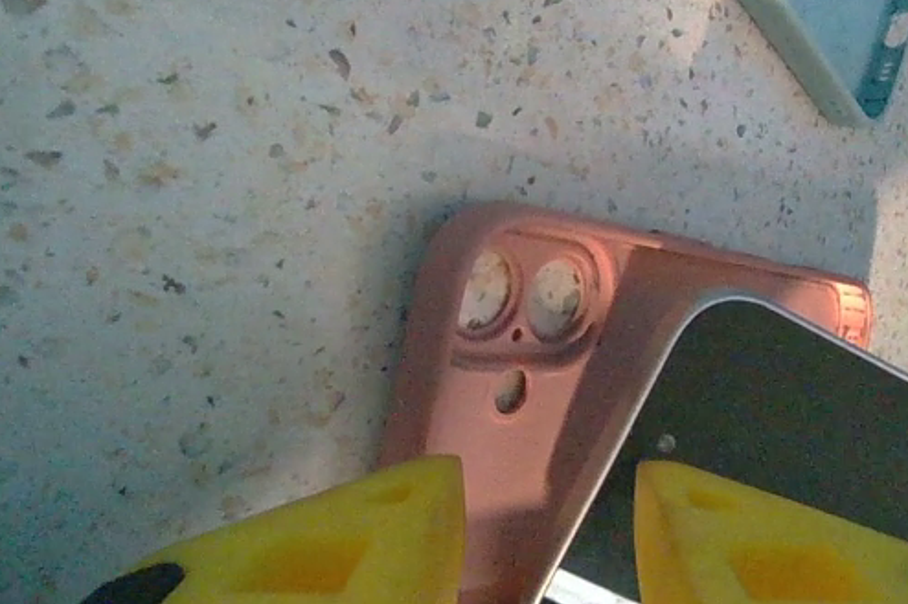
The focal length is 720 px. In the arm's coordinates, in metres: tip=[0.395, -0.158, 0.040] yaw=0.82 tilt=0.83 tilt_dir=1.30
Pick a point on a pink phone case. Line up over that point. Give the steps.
Pink phone case: at (499, 364)
Going straight down, the gripper lands at: (441, 444)
Error right in the image ≈ 0.014 m
Error up in the image ≈ 0.009 m
Image right, in the arm's axes = (cos(yaw), sin(yaw)) = (cos(0.82), sin(0.82)) = (0.682, 0.731)
Image up, in the arm's axes = (-sin(yaw), cos(yaw)) = (-0.731, 0.682)
Move = error right × image right + error up × image up = 0.014 × (0.682, 0.731) + 0.009 × (-0.731, 0.682) = (0.003, 0.016) m
New position = tip + move = (0.395, -0.158) + (0.003, 0.016) = (0.398, -0.142) m
Distance to move = √(0.003² + 0.016²) = 0.016 m
Already lined up (within 0.02 m)? 0.016 < 0.02, so yes
